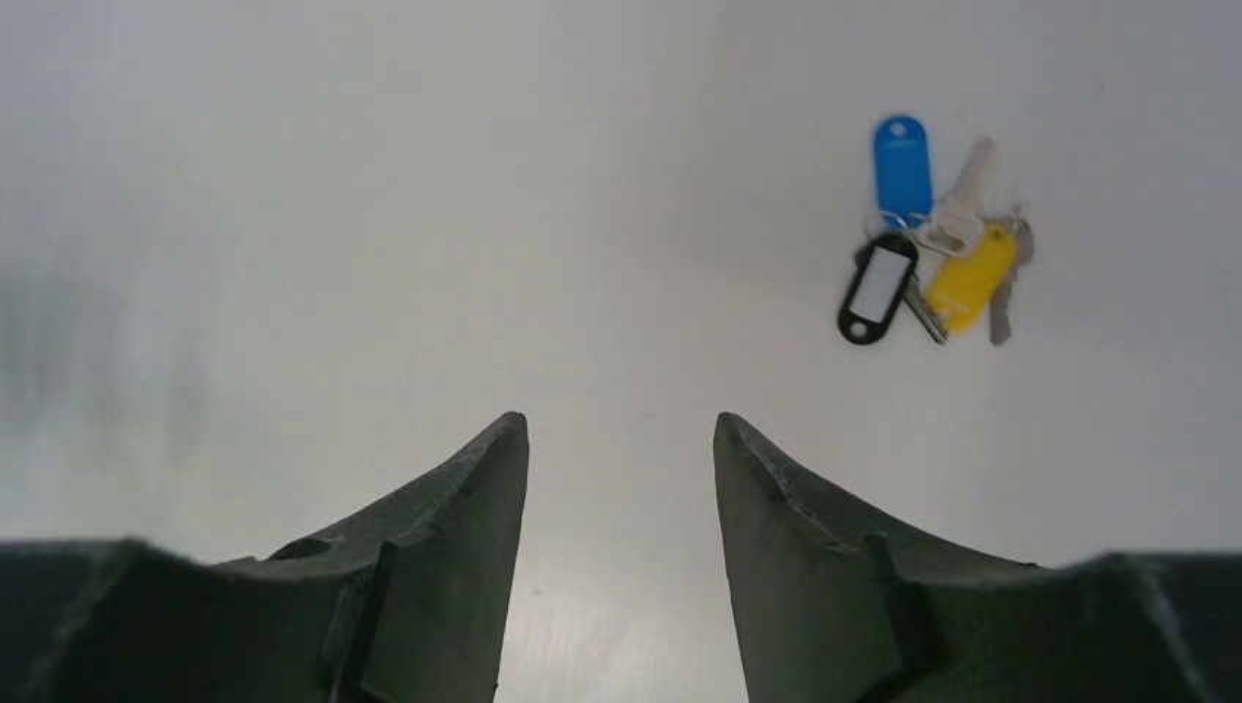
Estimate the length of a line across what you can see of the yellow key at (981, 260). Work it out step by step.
Real size ≈ 4.6 cm
Opposite edges: (940, 316), (1007, 227)
Apparent size = √((1007 − 940)² + (316 − 227)²) = 111 px
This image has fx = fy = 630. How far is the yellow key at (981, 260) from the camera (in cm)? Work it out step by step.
Distance from the camera = focal length × real size / apparent size = 630 × 4.6 / 111 = 26.1 cm
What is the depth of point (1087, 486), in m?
0.26
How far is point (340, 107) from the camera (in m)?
0.30
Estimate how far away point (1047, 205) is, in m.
0.26
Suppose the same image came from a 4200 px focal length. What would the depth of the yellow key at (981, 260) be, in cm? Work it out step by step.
Distance from the camera = focal length × real size / apparent size = 4200 × 4.6 / 111 = 174.1 cm
